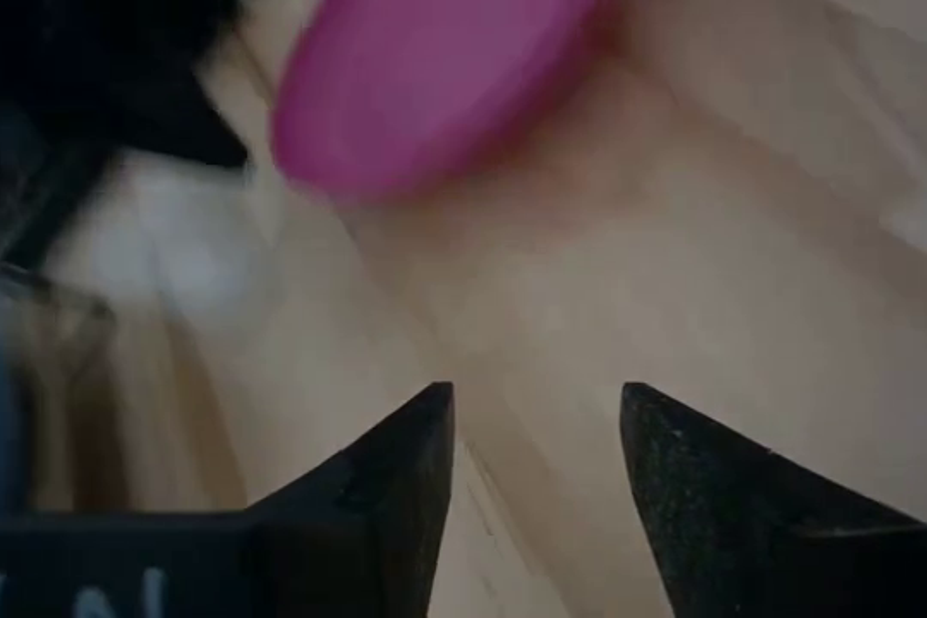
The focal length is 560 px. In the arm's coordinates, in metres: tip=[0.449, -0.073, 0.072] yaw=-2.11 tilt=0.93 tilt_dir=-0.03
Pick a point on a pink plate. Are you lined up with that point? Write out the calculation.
Pink plate: at (416, 76)
Spot straight below the gripper: (666, 461)
Offset right in the picture ≈ -0.090 m
Offset up in the picture ≈ 0.189 m
Picture right, in the arm's axes = (cos(yaw), sin(yaw)) = (cos(-2.11), sin(-2.11)) = (-0.513, -0.858)
Picture up, in the arm's axes = (-sin(yaw), cos(yaw)) = (0.858, -0.513)
Move = offset right × picture right + offset up × picture up = -0.090 × (-0.513, -0.858) + 0.189 × (0.858, -0.513) = (0.208, -0.020) m
Goal = tip + move = (0.449, -0.073) + (0.208, -0.020) = (0.657, -0.093) m
Length of the move = √(0.208² + (-0.020)²) = 0.209 m
Lined up (within 0.02 m)? 0.209 ≥ 0.02, so no
